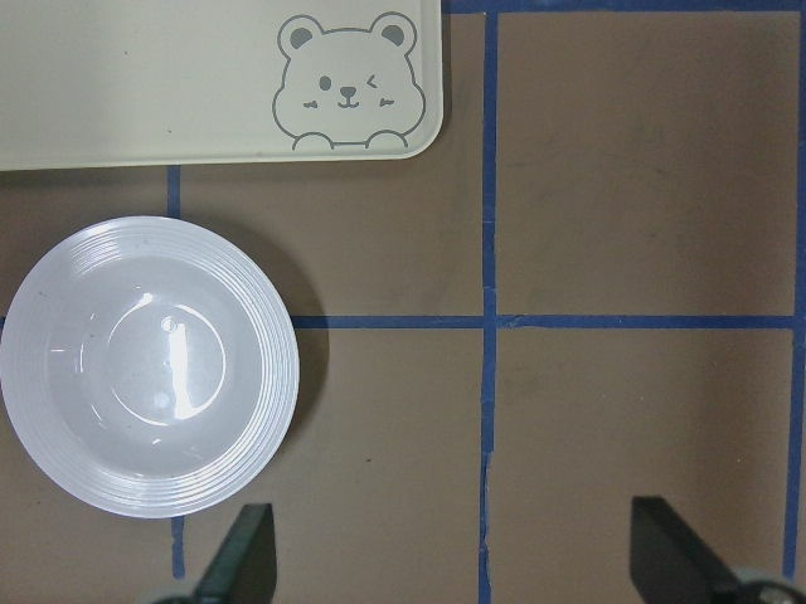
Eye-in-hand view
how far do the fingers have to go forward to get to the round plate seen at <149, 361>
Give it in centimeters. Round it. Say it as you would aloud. Twenty-nine centimetres
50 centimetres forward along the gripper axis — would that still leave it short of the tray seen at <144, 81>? No
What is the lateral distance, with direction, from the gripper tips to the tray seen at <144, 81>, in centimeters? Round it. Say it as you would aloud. Left by twenty-one centimetres
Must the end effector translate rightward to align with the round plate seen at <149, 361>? No
